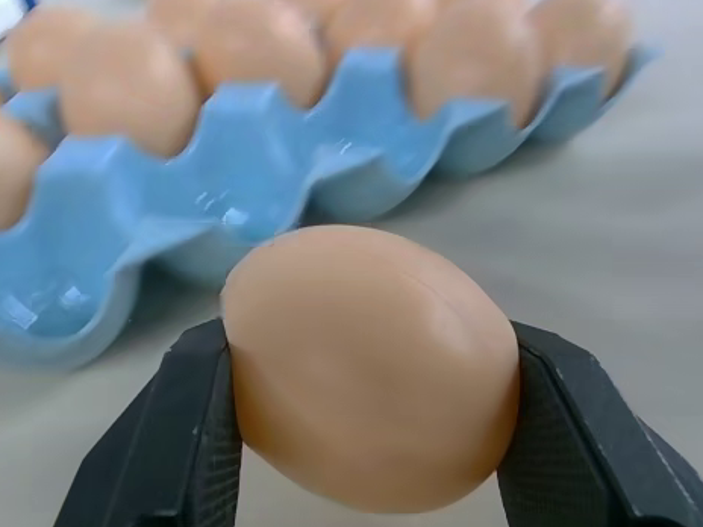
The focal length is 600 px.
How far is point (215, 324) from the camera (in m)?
0.09
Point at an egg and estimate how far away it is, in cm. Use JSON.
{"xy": [368, 365], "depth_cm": 7.8}
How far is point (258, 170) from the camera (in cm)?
17.0
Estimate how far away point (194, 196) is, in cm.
16.8
